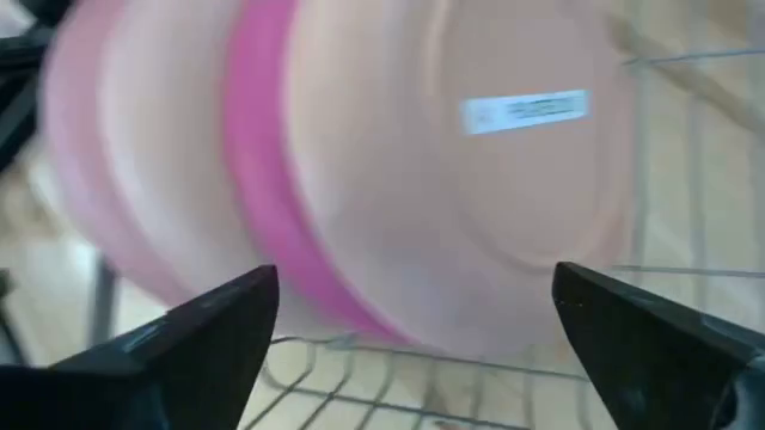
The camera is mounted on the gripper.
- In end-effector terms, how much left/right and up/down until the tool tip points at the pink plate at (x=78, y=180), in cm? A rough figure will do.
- left 13 centimeters, up 1 centimeter
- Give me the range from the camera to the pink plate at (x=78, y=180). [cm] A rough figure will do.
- ~15 centimeters
